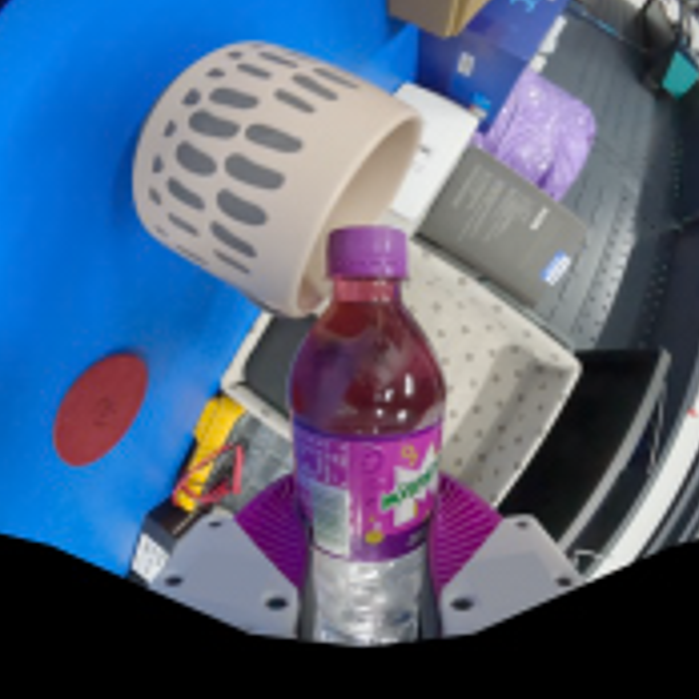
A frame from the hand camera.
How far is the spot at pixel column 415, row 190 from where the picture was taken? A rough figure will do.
12 in
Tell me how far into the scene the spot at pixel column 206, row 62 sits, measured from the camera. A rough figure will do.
3 in
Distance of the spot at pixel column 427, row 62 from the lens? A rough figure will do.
10 in
